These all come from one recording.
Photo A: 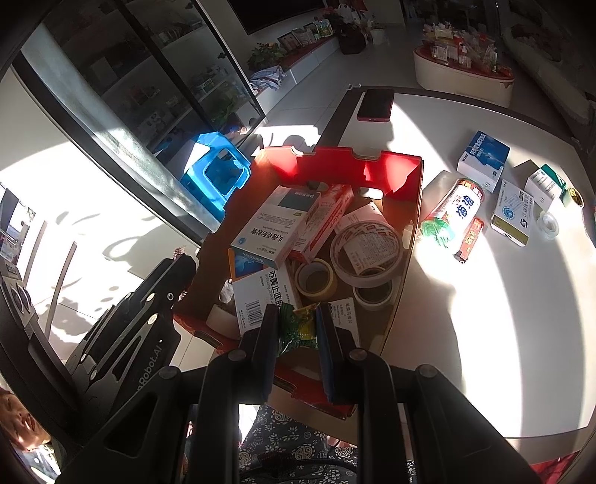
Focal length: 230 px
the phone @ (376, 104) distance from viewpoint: 43 cm
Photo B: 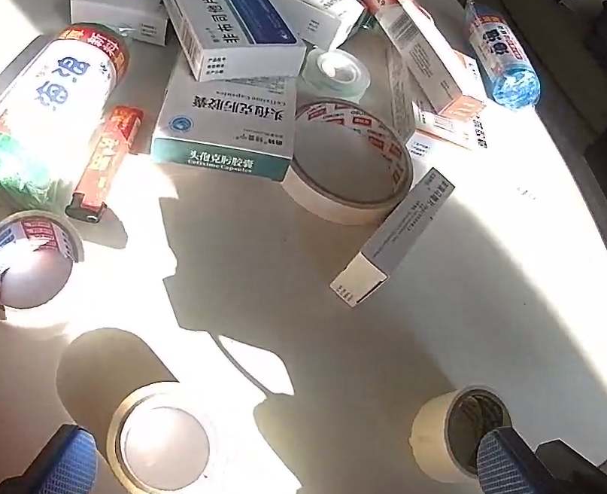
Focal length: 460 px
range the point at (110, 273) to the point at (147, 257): 2 cm
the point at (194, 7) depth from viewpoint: 23 cm
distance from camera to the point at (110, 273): 20 cm
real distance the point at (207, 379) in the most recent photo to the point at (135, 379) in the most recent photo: 3 cm
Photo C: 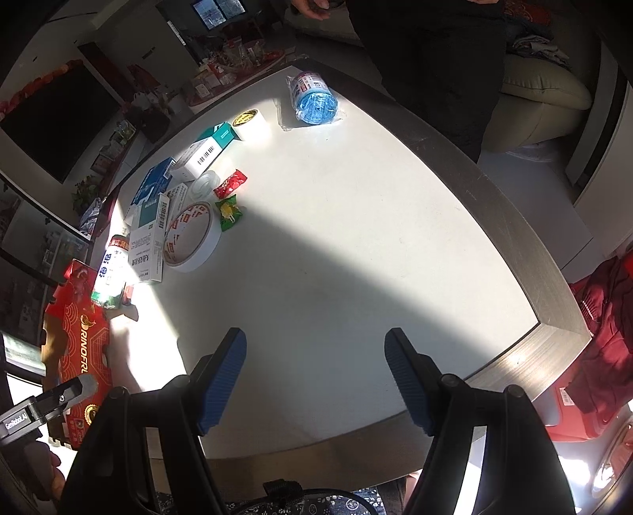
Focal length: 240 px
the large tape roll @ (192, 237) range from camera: 26 cm
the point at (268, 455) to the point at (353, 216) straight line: 20 cm
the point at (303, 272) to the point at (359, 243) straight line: 5 cm
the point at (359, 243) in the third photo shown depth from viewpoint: 18 cm
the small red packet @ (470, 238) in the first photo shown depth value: 26 cm
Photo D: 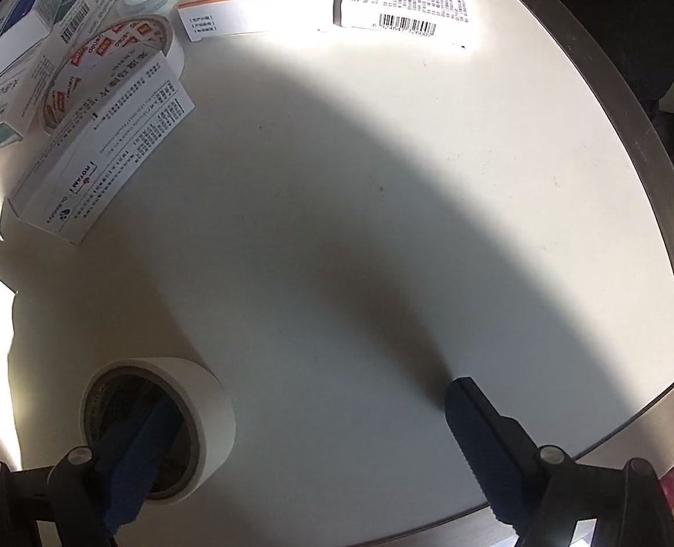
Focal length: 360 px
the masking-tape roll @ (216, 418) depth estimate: 10 cm
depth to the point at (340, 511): 11 cm
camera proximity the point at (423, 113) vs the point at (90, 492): The point at (90, 492)
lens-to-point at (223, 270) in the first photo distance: 38 cm
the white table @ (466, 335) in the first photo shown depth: 21 cm
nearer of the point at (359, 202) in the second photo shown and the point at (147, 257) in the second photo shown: The point at (147, 257) in the second photo shown
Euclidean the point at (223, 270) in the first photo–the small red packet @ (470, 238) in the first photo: 39 cm
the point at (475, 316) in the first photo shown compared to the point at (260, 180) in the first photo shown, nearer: The point at (475, 316) in the first photo shown
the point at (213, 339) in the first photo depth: 28 cm
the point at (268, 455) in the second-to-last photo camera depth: 15 cm
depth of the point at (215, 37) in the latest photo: 15 cm
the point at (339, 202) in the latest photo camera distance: 13 cm
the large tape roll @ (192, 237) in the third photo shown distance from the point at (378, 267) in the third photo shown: 21 cm
